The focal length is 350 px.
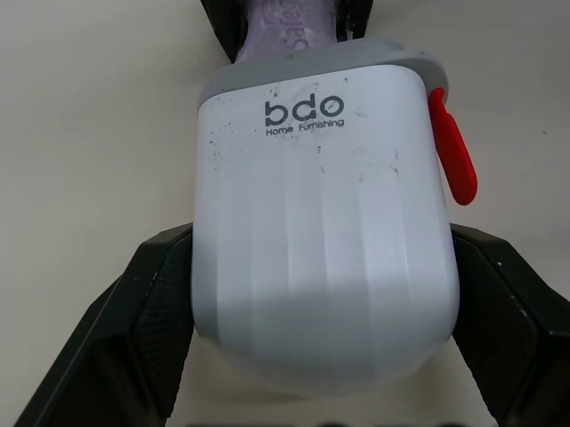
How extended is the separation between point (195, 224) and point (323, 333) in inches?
1.56

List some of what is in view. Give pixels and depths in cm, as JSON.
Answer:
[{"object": "white case", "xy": [326, 231], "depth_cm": 7.2}]

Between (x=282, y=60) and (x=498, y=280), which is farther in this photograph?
(x=282, y=60)

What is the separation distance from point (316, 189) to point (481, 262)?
0.037m

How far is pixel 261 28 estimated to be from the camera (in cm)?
12.4

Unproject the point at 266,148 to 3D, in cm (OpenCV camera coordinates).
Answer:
(-0.4, -1.6, 8.3)

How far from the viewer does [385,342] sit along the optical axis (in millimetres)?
67

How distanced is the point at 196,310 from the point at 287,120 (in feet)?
0.161

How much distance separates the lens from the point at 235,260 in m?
0.073

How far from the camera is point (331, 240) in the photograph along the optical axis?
7.1cm

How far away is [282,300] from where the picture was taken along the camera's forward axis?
6.9 cm

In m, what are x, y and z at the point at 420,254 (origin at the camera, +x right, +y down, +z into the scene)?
(0.027, 0.008, 0.070)

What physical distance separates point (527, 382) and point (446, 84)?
2.95 inches

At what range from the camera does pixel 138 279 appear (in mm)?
67

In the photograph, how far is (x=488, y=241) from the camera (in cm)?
7.5

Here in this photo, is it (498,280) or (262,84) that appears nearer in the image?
(498,280)

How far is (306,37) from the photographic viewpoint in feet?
0.400
